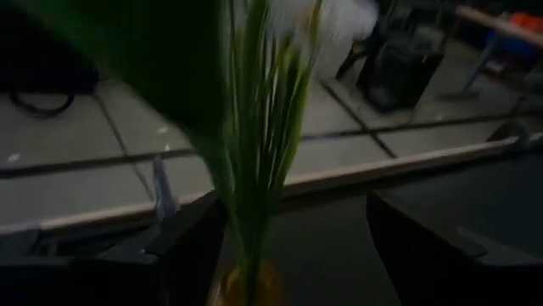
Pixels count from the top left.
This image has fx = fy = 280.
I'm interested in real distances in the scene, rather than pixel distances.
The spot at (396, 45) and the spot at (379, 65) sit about 0.22 metres from each other.
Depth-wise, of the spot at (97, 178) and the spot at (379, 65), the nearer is the spot at (97, 178).
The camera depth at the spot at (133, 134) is 1.67 metres.
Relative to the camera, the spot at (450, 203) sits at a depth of 0.41 metres.
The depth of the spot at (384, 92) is 2.44 metres.
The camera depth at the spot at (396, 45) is 2.21 metres.
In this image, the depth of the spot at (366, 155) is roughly 1.95 metres.
